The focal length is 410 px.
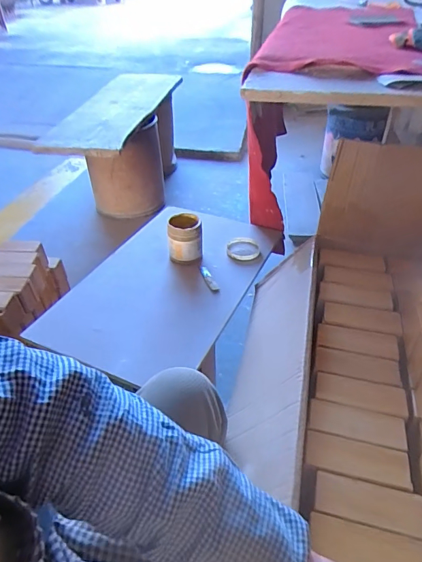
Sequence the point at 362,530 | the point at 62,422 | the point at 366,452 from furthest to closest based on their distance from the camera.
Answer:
1. the point at 366,452
2. the point at 362,530
3. the point at 62,422

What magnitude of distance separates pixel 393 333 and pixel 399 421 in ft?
0.529

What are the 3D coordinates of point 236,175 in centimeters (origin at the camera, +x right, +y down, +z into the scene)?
(13.5, -56.1, 216.7)

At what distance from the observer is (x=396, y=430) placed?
0.545 meters

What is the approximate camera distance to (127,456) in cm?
30.3

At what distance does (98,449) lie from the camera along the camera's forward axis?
29.8cm

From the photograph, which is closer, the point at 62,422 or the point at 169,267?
the point at 62,422

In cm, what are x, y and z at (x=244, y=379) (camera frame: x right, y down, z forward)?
(6.0, 17.7, 72.9)

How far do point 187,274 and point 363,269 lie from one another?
40.1 centimetres

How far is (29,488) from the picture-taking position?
28.2 cm

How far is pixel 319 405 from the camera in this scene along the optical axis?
0.575 meters

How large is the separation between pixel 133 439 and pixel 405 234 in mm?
680

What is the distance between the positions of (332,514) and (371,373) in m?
0.221

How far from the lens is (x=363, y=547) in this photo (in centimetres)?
44.3

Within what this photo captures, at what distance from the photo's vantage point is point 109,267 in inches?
39.48

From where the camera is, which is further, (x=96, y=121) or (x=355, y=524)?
(x=96, y=121)

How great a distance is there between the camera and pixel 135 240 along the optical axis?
1.091 m

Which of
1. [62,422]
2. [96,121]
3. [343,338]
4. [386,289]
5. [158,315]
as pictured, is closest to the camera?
[62,422]

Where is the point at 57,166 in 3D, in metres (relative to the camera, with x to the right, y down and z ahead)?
(-0.900, -0.673, 2.399)

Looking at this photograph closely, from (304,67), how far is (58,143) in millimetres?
1112

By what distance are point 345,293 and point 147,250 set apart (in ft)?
1.740

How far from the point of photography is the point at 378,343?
653 mm

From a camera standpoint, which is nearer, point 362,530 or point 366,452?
point 362,530
